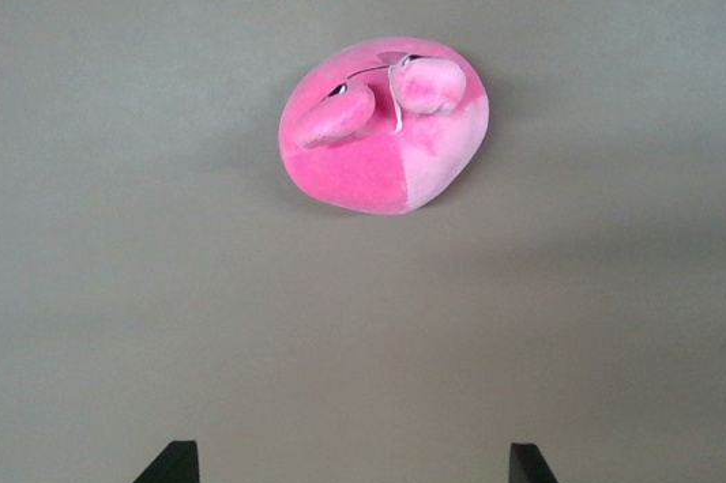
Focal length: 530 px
The pink toy seen at 386,121 is roughly 171 mm across.
In camera coordinates, the pink toy seen at 386,121 has a depth of 371 mm.
